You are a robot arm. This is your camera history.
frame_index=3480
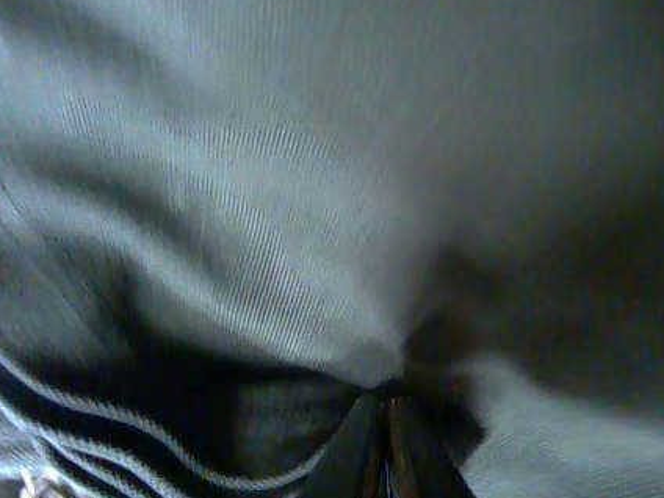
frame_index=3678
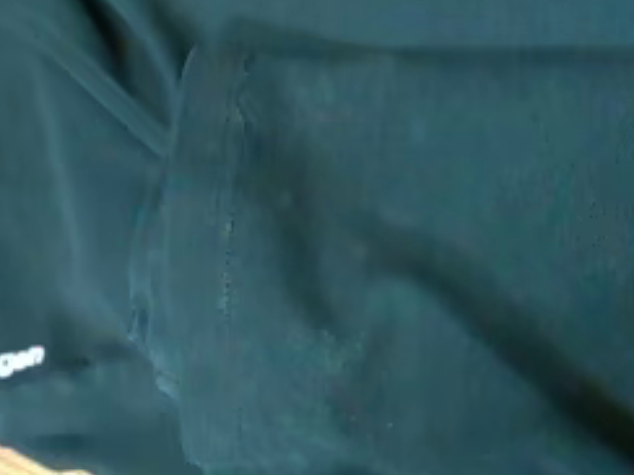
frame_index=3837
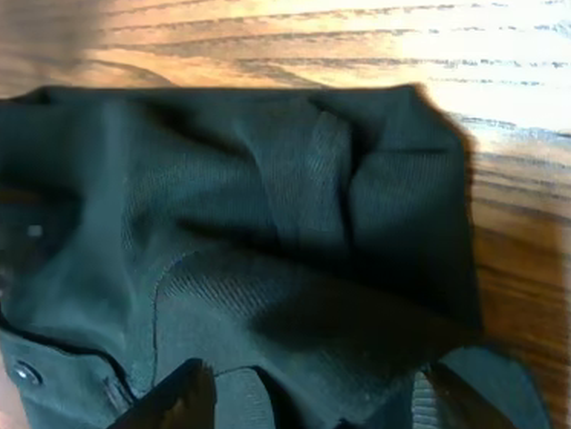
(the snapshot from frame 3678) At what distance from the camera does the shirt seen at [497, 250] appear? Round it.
About 23 cm
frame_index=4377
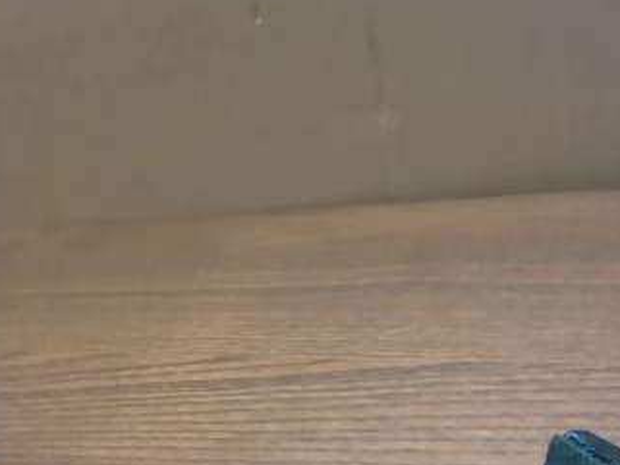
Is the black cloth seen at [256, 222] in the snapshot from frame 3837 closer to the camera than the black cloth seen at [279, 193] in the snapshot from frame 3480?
No
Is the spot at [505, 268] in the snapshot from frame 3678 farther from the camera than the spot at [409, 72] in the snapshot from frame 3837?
Yes
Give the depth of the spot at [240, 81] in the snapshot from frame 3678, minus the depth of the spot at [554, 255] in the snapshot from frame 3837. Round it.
12 cm
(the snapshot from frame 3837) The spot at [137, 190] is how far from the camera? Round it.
About 17 cm
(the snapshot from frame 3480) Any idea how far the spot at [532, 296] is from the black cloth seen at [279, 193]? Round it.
About 5 cm
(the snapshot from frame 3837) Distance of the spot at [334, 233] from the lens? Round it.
About 14 cm
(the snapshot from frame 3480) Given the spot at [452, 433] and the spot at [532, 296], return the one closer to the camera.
The spot at [532, 296]
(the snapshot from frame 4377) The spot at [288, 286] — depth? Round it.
About 53 cm
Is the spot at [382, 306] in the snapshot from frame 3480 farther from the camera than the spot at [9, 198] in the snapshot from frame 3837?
No
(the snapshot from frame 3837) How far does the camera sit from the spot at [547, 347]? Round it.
About 14 cm
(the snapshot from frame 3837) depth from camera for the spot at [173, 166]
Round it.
About 16 cm
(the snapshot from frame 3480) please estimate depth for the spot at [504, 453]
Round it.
About 11 cm
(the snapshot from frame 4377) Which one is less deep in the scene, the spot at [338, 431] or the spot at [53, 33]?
The spot at [338, 431]
